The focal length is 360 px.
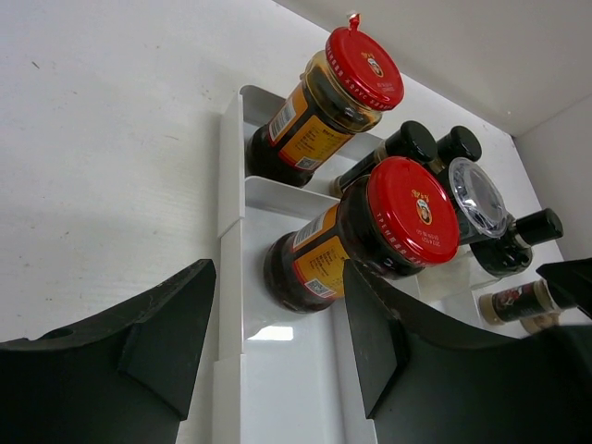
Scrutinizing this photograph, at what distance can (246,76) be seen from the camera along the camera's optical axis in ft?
1.251

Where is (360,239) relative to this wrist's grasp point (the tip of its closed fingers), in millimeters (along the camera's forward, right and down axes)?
(51, 44, -10)

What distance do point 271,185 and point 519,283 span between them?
431 millimetres

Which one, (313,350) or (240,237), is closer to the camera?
(240,237)

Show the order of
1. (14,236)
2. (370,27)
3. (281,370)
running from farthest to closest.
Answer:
(370,27) → (281,370) → (14,236)

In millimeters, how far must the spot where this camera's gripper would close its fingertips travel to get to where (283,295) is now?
123

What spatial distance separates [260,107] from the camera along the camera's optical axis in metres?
0.335

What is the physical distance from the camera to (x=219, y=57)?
371 millimetres

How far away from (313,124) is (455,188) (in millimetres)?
107

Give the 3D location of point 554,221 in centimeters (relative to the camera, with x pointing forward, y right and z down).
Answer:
(27.5, 20.4, -0.4)

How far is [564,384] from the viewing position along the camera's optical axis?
33 millimetres

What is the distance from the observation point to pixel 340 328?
298 mm

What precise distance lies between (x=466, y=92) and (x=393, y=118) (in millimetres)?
269

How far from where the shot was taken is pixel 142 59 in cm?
31.6

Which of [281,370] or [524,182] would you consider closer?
[281,370]

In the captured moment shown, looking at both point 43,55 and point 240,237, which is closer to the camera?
point 240,237

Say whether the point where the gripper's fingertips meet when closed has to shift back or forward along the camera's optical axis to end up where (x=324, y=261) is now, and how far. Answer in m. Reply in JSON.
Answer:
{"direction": "forward", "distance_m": 0.079}

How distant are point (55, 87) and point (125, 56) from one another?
0.070 metres

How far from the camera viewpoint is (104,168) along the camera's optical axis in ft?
0.847

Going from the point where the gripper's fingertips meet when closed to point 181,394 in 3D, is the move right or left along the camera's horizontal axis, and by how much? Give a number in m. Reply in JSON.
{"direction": "left", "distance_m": 0.028}

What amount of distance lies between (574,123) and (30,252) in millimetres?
926

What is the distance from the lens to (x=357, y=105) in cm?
23.8

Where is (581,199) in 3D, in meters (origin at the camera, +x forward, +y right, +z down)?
(0.694, 0.568, -0.054)

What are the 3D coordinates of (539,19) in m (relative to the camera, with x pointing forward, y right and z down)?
(0.552, 0.387, -0.320)

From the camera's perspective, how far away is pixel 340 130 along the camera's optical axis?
258mm

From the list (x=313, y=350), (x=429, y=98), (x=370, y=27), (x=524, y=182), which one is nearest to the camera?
(x=313, y=350)

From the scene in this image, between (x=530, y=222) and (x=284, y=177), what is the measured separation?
7.84 inches
